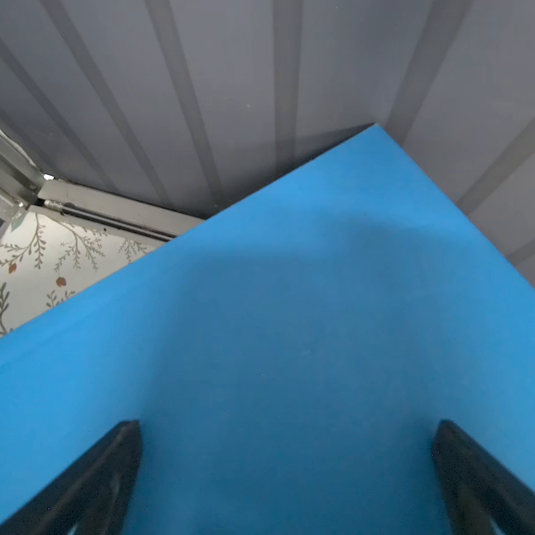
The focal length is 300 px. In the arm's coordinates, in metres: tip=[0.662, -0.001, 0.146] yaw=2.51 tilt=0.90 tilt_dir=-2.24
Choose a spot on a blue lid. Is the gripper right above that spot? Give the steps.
Blue lid: pixel (318, 300)
Where the gripper would land: (283, 434)
Offset right in the picture ≈ 0.014 m
Offset up in the picture ≈ 0.044 m
Picture right, in the arm's axes = (cos(yaw), sin(yaw)) = (cos(2.51), sin(2.51)) = (-0.807, 0.590)
Picture up, in the arm's axes = (-sin(yaw), cos(yaw)) = (-0.590, -0.807)
Move = offset right × picture right + offset up × picture up = 0.014 × (-0.807, 0.590) + 0.044 × (-0.590, -0.807) = (-0.037, -0.027) m
Goal = tip + move = (0.662, -0.001) + (-0.037, -0.027) = (0.625, -0.028) m
Length of the move = √((-0.037)² + (-0.027)²) = 0.046 m
Lined up (within 0.02 m)? 0.046 ≥ 0.02, so no
